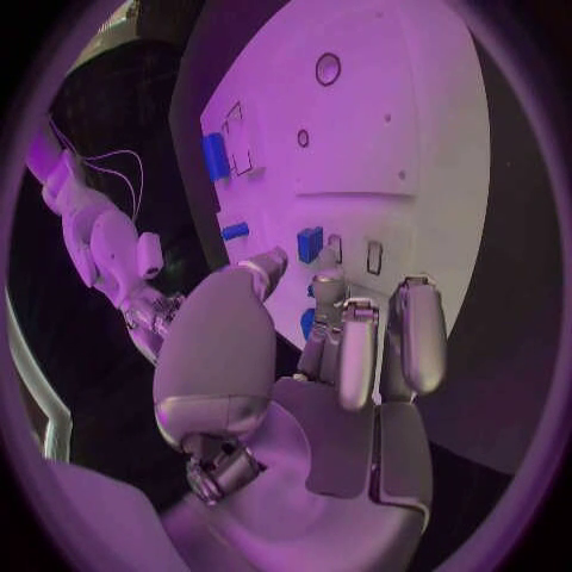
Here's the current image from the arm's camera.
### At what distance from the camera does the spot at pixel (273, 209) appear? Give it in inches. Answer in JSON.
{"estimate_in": 7.5}

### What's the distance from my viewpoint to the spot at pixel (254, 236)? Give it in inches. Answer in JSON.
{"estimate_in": 9.6}

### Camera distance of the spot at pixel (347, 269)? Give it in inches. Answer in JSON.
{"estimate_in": 5.8}

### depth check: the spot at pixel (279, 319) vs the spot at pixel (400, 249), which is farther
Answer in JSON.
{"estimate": "spot at pixel (279, 319)"}

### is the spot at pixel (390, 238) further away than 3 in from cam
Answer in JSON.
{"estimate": true}

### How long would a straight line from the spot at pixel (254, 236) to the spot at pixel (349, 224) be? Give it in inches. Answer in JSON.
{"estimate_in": 6.2}

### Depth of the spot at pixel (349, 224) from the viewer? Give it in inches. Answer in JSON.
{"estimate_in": 5.1}

